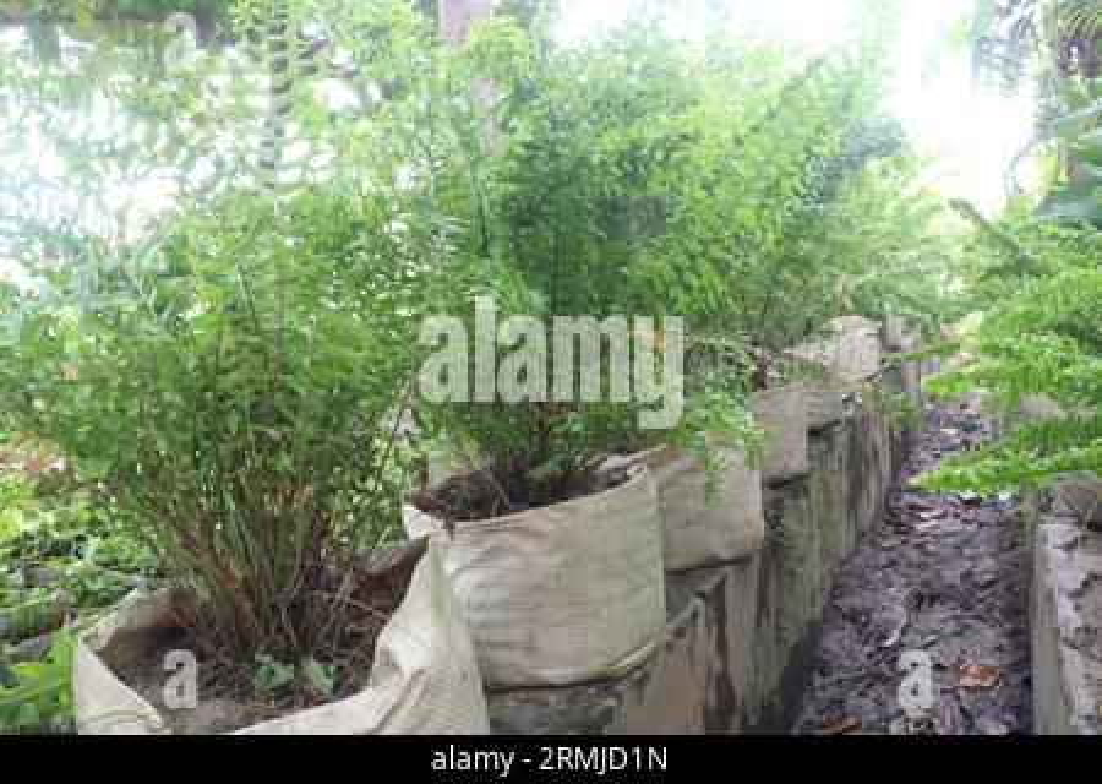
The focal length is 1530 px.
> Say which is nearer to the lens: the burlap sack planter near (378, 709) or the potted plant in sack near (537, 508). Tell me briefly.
Pretty sure it's the burlap sack planter.
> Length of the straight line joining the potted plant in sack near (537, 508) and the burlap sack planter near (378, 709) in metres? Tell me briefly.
About 0.47 meters apart.
